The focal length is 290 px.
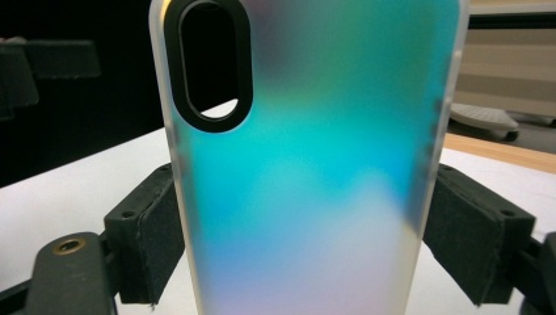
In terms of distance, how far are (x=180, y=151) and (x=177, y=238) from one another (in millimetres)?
31

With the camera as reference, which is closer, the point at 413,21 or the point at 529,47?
the point at 413,21

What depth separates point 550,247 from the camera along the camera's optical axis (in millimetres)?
60

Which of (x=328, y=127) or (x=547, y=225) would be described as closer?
(x=328, y=127)

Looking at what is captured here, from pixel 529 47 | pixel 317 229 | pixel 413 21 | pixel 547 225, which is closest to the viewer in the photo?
pixel 413 21

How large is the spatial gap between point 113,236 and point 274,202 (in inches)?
1.51

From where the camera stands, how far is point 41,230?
0.998 feet

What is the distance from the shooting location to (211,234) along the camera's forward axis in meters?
0.08

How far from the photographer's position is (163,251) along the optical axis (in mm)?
75

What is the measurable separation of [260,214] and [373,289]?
1.60 inches

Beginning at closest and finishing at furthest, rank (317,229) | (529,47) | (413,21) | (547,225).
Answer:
(413,21)
(317,229)
(547,225)
(529,47)

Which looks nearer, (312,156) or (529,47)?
(312,156)

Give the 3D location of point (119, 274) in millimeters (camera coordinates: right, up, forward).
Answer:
(-37, -28, 67)

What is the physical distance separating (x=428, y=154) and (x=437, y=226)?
2.6 cm

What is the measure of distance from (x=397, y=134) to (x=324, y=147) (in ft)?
0.06

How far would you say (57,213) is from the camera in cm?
33.0

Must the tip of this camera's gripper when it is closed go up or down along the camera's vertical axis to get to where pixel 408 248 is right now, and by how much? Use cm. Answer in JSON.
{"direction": "down", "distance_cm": 1.8}

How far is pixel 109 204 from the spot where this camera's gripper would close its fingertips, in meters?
0.31

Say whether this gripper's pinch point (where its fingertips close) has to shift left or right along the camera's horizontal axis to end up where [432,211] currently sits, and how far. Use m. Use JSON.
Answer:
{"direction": "right", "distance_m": 0.036}

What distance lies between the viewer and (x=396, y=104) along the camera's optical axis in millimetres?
63

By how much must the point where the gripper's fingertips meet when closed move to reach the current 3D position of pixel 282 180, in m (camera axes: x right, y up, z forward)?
(-0.008, 0.001, -0.042)

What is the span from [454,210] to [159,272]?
3.12 inches

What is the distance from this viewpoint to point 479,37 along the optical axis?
114.5 cm

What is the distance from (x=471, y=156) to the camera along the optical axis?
36.4cm

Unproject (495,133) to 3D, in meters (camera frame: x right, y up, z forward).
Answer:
(1.279, 0.140, 1.659)

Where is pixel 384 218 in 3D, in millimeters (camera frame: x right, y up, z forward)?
(28, -16, 74)

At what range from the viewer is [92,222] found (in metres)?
0.31
